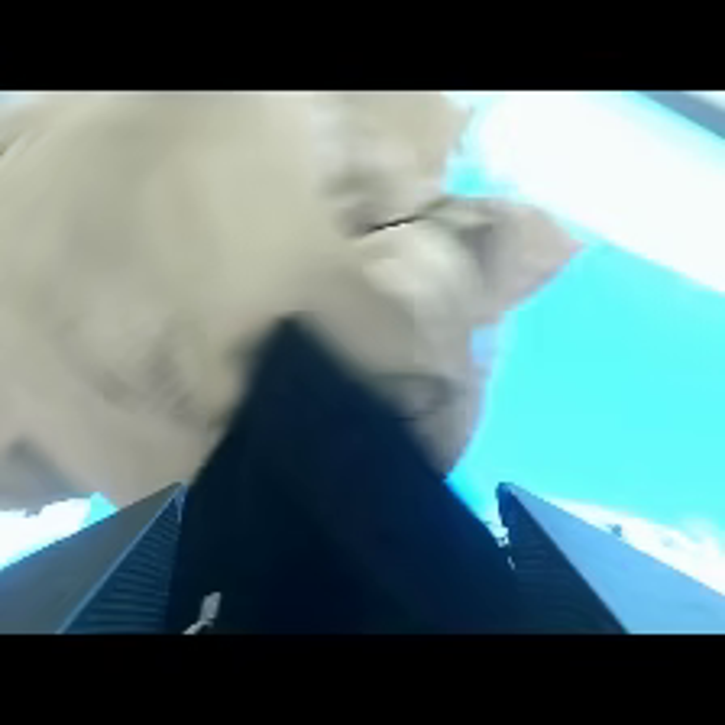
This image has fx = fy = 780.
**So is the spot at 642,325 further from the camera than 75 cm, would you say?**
No

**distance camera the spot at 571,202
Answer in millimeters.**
I'd estimate 510 mm.

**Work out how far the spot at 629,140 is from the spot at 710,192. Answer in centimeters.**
Looks like 6.5 cm.

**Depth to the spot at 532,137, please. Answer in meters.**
Somewhere near 0.534 m.

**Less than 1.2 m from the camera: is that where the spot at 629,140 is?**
Yes

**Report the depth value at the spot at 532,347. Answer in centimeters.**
Roughly 45.5 cm from the viewpoint.

